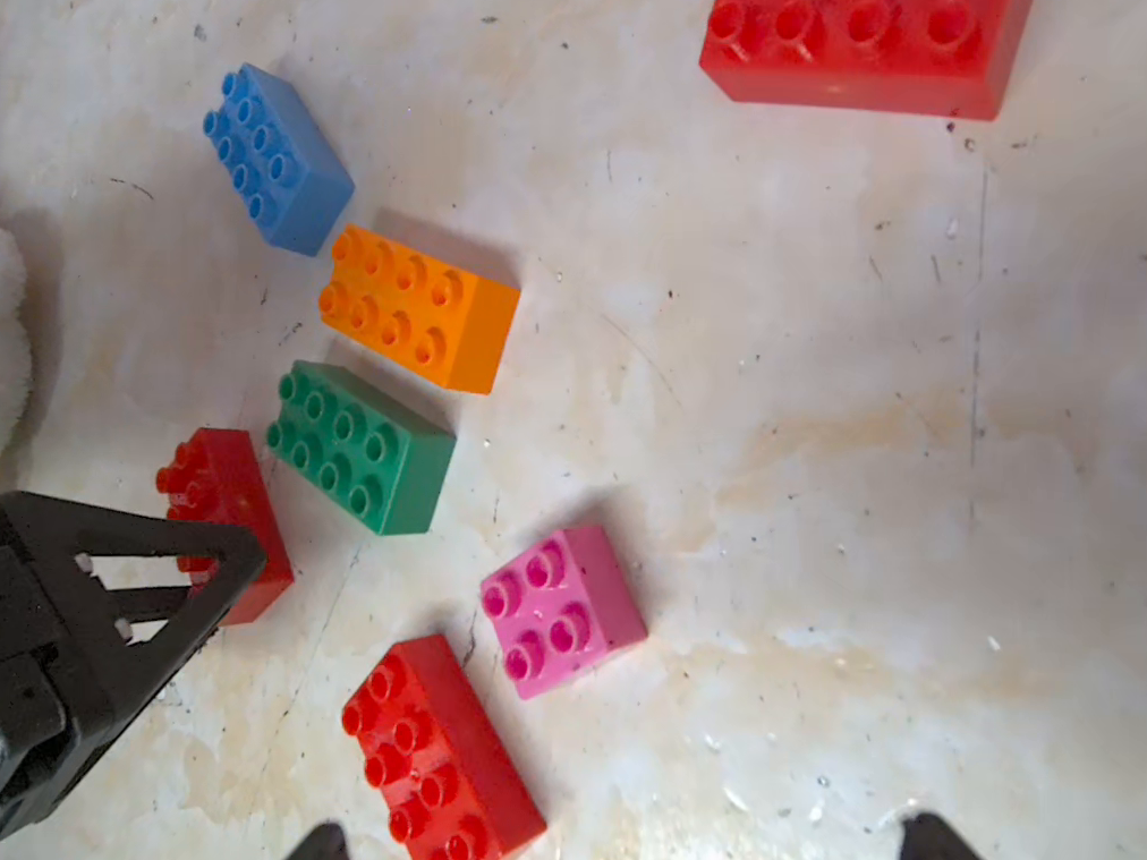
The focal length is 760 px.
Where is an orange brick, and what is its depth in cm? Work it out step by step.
Location: (416, 309)
Edges: (395, 361), (435, 260)
Span in pixels = sqrt((435 - 395)^2 + (361 - 260)^2) = 109 px
Real span: about 3.1 cm
Distance from the camera = focal length * real span / span in pixels = 760 * 3.1 / 109 = 21.6 cm
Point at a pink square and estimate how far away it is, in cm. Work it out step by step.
Location: (560, 607)
Edges: (498, 635), (624, 581)
Span in pixels = sqrt((624 - 498)^2 + (635 - 581)^2) = 137 px
Real span: about 3.6 cm
Distance from the camera = focal length * real span / span in pixels = 760 * 3.6 / 137 = 20.0 cm
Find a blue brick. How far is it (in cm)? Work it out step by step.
Location: (273, 150)
Edges: (234, 187), (320, 134)
Span in pixels = sqrt((320 - 234)^2 + (187 - 134)^2) = 101 px
Real span: about 3.6 cm
Distance from the camera = focal length * real span / span in pixels = 760 * 3.6 / 101 = 27.1 cm
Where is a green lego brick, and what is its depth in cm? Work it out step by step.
Location: (356, 442)
Edges: (330, 494), (388, 398)
Span in pixels = sqrt((388 - 330)^2 + (494 - 398)^2) = 112 px
Real span: about 3.3 cm
Distance from the camera = focal length * real span / span in pixels = 760 * 3.3 / 112 = 22.4 cm
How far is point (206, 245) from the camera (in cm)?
33.3
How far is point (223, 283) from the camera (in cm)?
32.5
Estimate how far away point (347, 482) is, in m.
0.242
